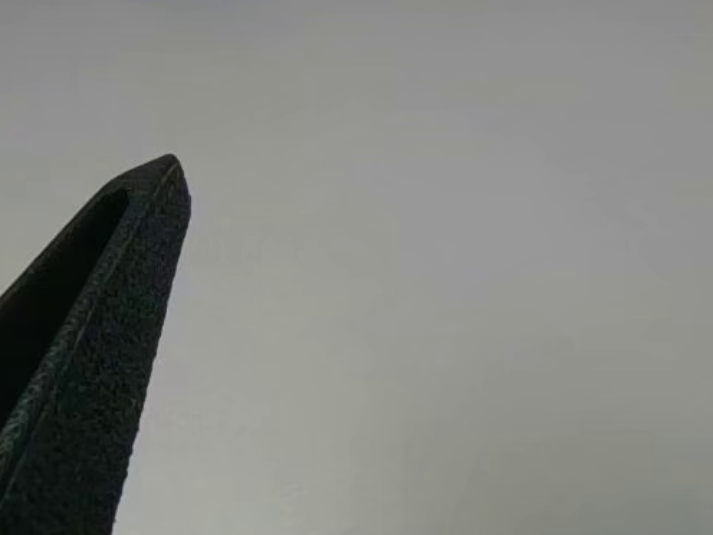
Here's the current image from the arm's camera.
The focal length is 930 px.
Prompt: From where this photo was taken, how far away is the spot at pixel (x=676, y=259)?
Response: 29.0 cm.

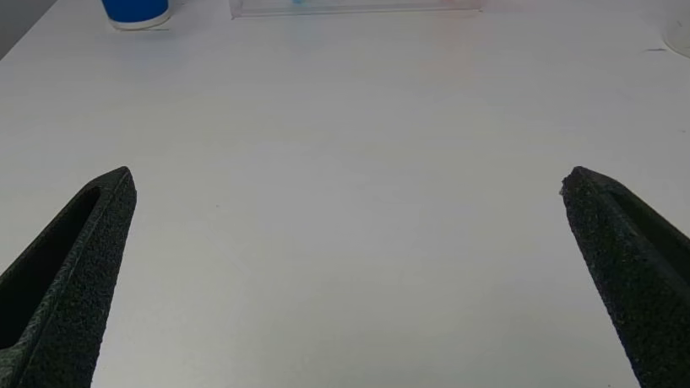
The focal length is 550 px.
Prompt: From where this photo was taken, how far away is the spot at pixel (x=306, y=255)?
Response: 29.0 cm.

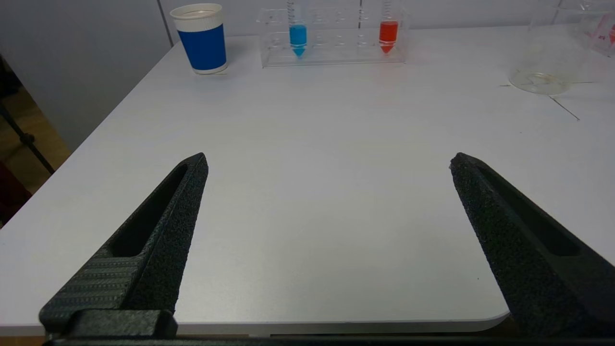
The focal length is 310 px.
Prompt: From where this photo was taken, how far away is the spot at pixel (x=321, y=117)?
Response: 40.2 cm.

